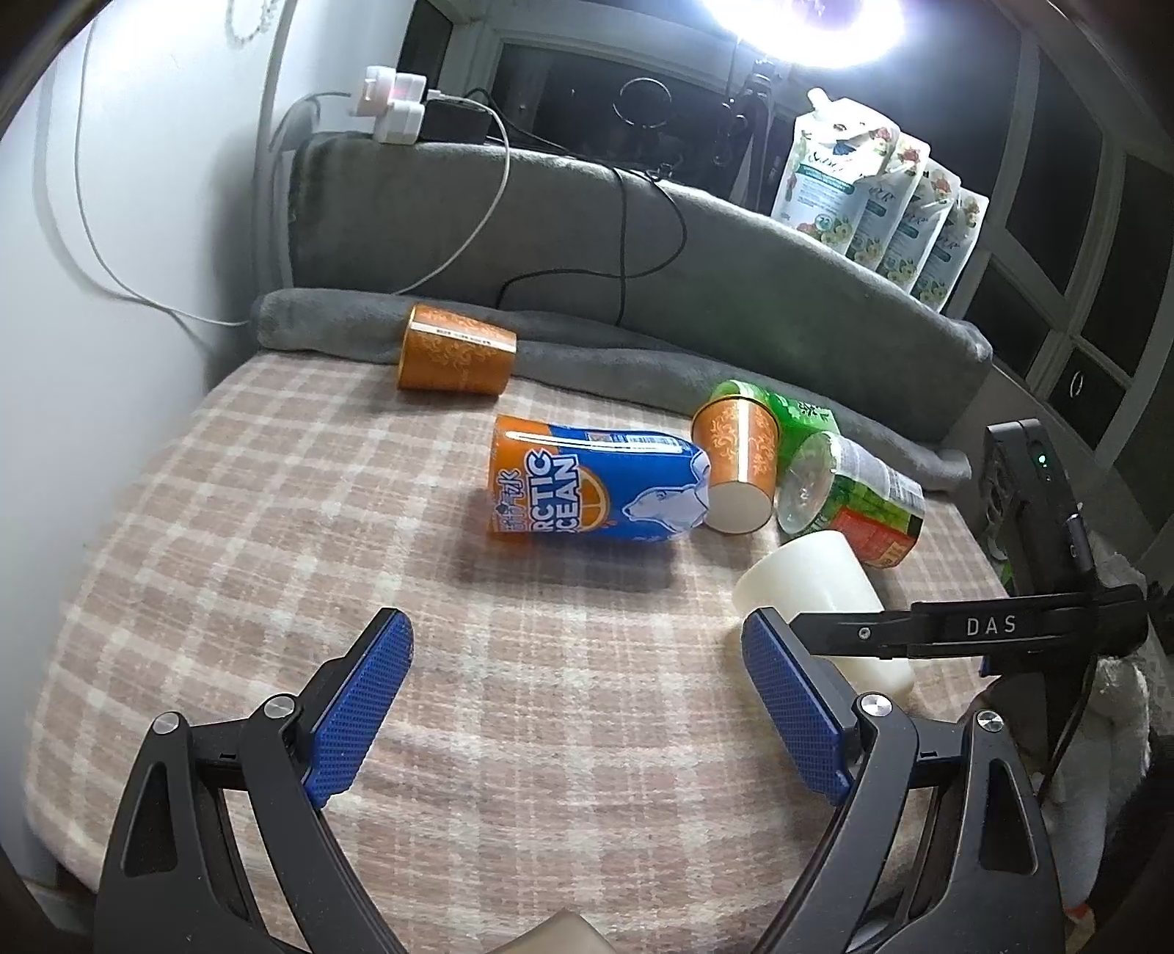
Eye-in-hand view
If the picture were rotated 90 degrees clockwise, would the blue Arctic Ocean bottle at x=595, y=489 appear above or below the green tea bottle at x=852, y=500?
Above
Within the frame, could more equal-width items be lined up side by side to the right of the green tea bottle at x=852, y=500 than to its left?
No
